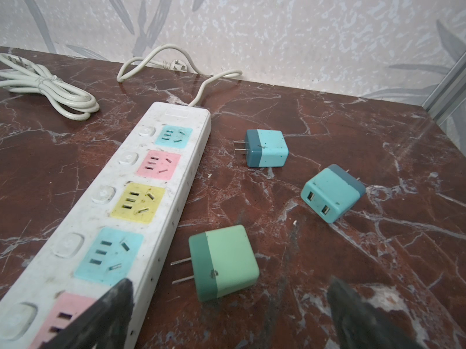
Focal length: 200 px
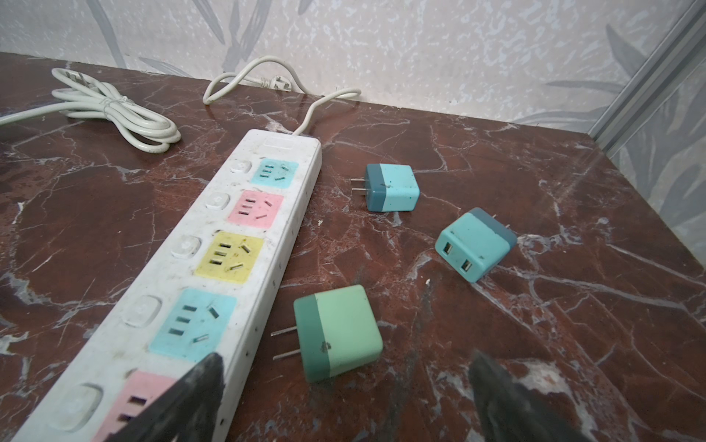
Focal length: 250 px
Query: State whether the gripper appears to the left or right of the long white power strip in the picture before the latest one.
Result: right
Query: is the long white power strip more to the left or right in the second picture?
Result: left
